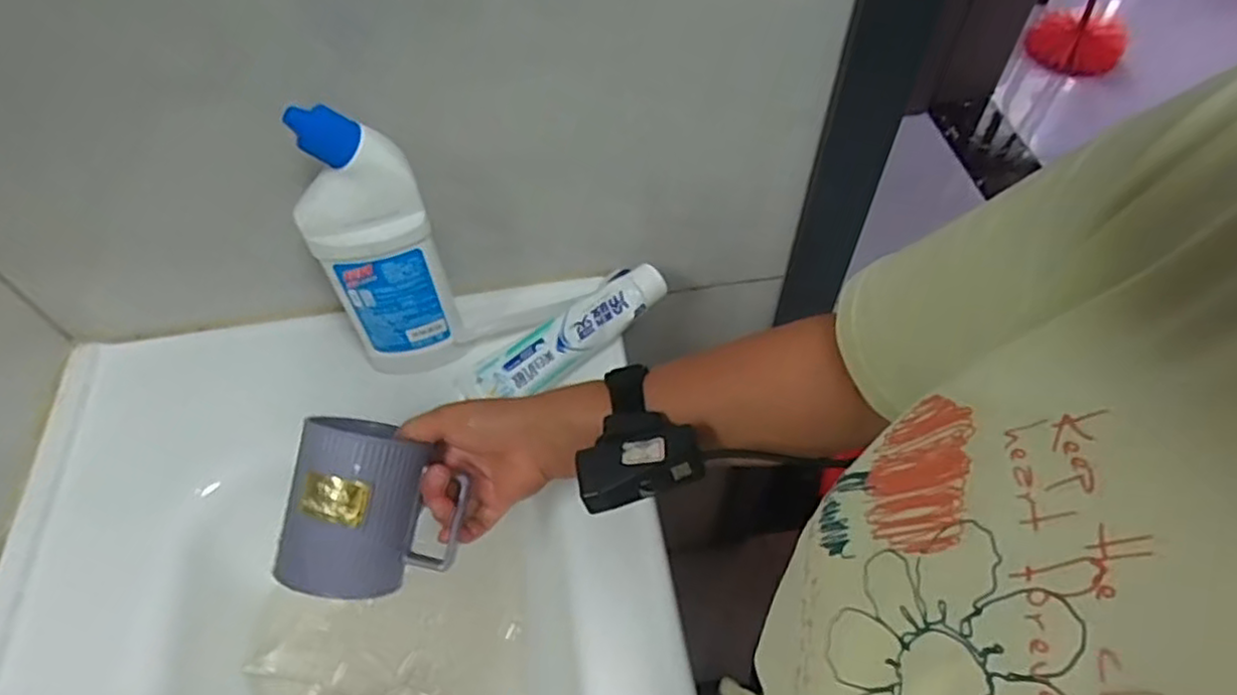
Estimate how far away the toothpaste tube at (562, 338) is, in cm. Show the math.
Opposite edges: (472, 397), (661, 272)
Real size ≈ 19.6 cm
Size in the image = √((661 - 472)² + (397 - 272)²) = 227 px
Focal length ≈ 710 px
Distance = focal length × real size / size in the image = 710 × 19.6 / 227 = 61.3 cm
